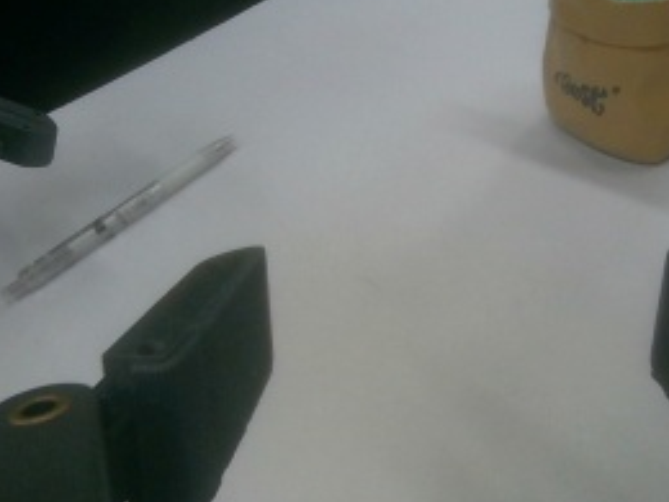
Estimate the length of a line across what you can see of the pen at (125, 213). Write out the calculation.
Actual span ≈ 15.0 cm
Edges: (4, 297), (233, 140)
Span in the image = √((233 - 4)² + (297 - 140)²) = 278 px
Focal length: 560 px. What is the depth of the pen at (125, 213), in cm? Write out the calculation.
Depth = focal length · actual span / span in the image = 560 · 15.0 / 278 = 30.2 cm
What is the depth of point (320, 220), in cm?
27.9
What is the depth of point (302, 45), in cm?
43.3
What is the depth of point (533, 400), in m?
0.187
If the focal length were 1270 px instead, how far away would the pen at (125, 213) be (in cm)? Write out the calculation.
Depth = focal length · actual span / span in the image = 1270 · 15.0 / 278 = 68.5 cm
